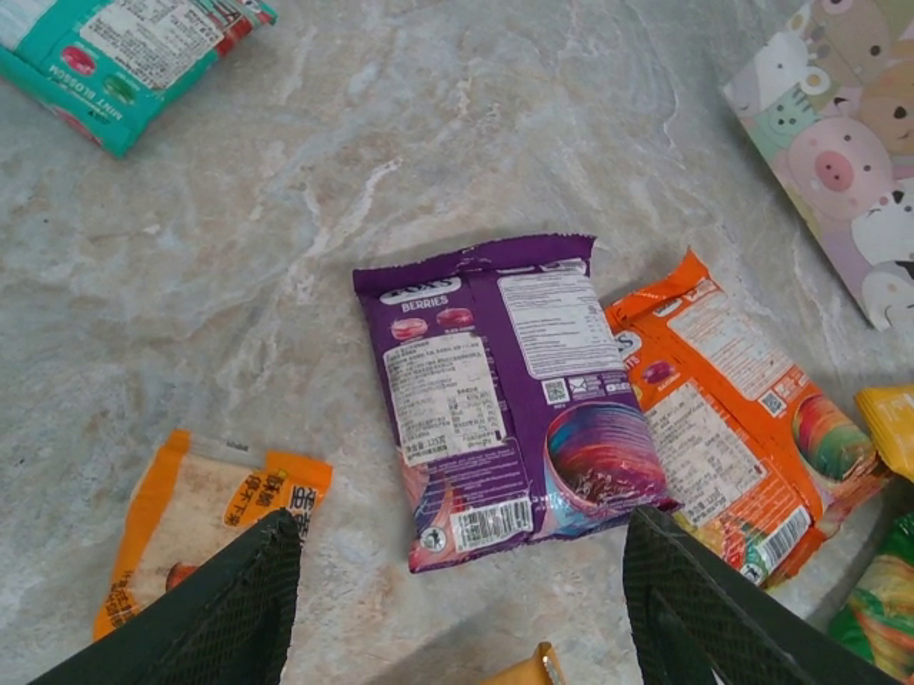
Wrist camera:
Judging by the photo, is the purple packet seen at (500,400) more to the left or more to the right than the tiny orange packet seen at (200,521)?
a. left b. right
b
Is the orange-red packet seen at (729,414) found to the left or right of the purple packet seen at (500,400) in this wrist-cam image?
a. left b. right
b
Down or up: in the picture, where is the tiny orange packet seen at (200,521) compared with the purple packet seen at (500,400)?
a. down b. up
a
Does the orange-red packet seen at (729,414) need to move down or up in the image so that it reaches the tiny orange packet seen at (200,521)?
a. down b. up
a
